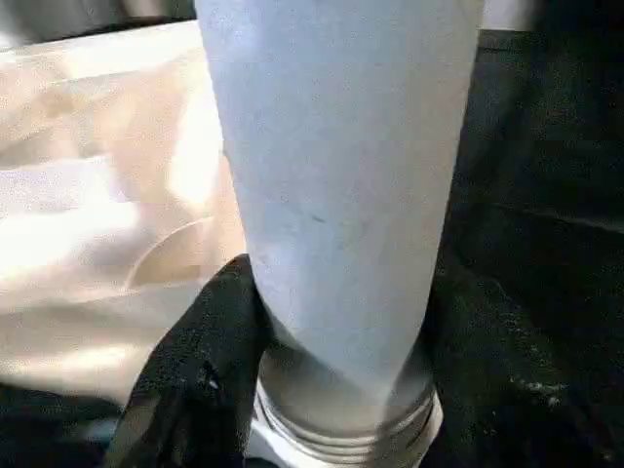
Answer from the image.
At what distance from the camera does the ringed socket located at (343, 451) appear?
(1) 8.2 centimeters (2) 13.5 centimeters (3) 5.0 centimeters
(1) 8.2 centimeters
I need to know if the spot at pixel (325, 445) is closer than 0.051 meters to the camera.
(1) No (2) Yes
(1) No
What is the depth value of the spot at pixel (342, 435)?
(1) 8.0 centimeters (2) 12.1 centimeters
(1) 8.0 centimeters
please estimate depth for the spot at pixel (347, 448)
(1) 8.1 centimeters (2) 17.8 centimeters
(1) 8.1 centimeters
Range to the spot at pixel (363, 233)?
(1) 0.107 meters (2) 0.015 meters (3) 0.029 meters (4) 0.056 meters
(4) 0.056 meters
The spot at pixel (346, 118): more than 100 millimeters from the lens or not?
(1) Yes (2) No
(2) No
